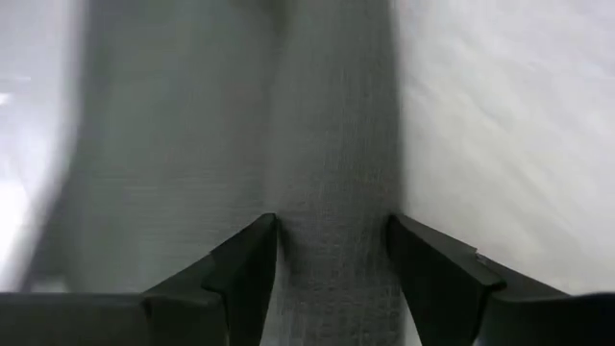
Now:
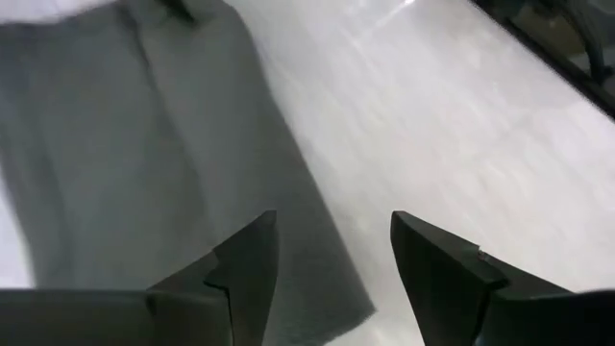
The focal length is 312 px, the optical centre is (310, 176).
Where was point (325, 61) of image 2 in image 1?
out of view
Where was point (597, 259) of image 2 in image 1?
out of view
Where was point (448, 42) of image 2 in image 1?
out of view
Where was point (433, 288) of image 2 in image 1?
on the gripper
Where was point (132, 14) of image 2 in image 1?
out of view
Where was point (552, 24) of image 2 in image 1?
out of view
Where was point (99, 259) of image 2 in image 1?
hidden
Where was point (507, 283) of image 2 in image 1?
on the gripper
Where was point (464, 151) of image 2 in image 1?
out of view
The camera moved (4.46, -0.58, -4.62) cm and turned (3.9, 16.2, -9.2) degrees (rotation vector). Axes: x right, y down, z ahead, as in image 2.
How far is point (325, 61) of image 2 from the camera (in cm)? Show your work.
Match in image 1: out of view, so can't triangulate
Depth by eye ≈ 20.2 cm
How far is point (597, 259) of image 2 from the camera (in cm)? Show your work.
Match in image 1: out of view, so can't triangulate
Depth by eye ≈ 16.4 cm
